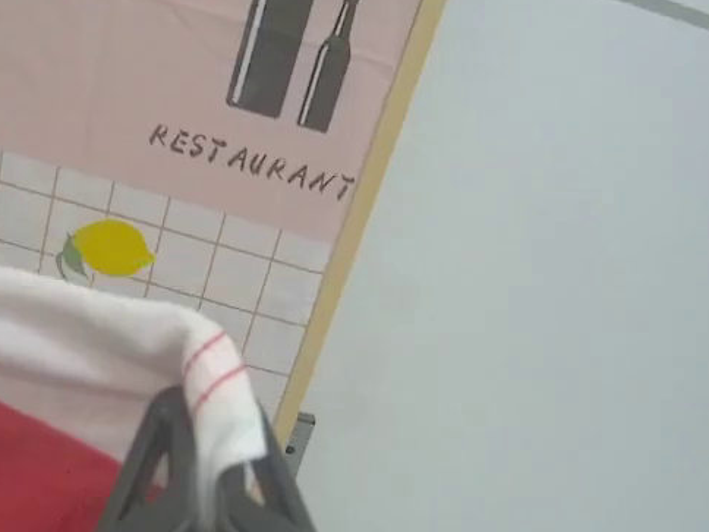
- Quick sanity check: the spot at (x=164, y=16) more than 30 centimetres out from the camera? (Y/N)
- Y
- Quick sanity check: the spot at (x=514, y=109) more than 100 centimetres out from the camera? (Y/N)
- N
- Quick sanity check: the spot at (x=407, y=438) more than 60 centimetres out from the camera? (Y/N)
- Y
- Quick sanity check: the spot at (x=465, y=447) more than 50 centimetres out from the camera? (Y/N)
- Y
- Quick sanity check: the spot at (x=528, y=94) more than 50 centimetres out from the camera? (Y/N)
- Y
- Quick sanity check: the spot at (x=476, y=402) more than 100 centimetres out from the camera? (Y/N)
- N
